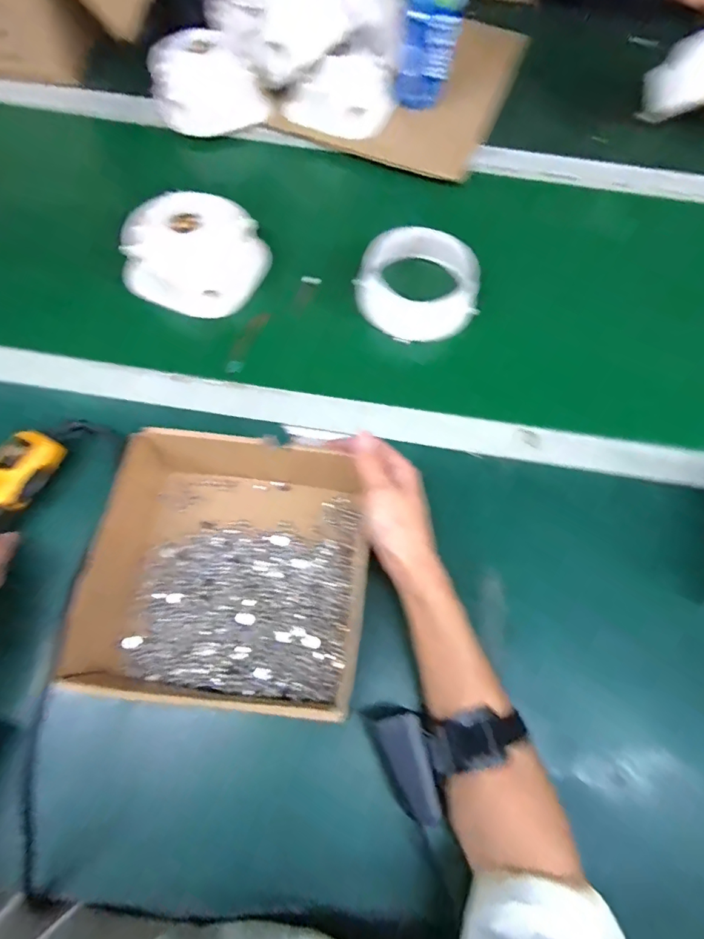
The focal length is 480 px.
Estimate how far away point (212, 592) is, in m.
0.369
